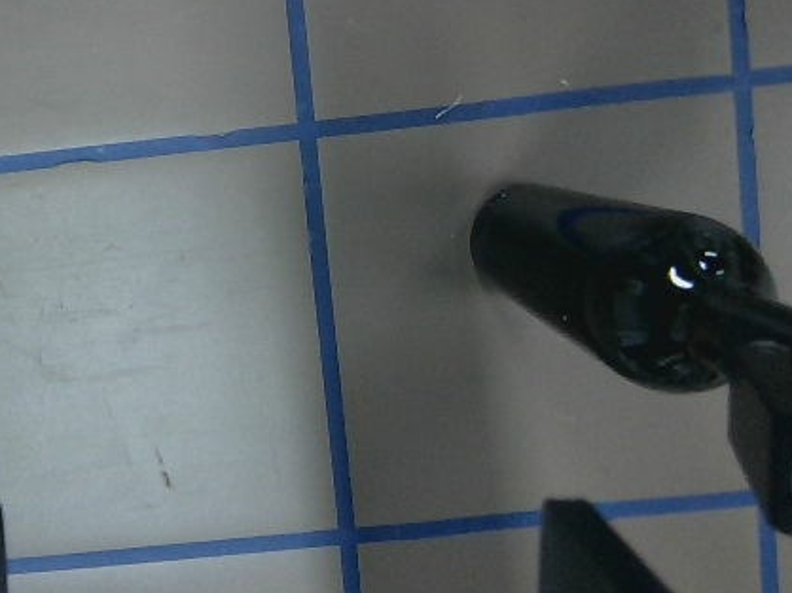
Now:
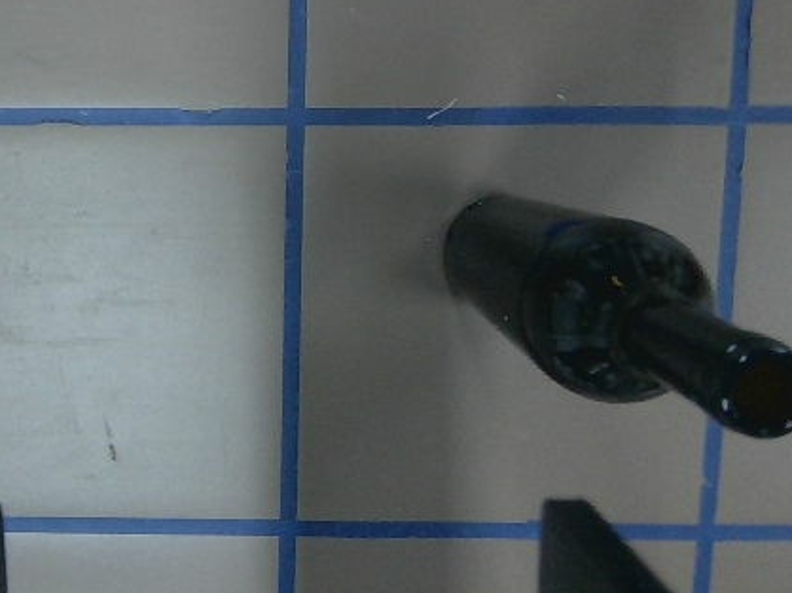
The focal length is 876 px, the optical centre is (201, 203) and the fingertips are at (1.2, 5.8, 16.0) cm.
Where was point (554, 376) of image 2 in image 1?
[617, 368]
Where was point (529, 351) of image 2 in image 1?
[590, 346]
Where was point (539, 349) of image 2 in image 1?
[603, 345]
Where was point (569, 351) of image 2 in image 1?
[633, 345]
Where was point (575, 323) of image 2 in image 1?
[637, 318]
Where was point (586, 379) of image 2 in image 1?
[652, 371]
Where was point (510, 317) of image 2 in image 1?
[570, 316]
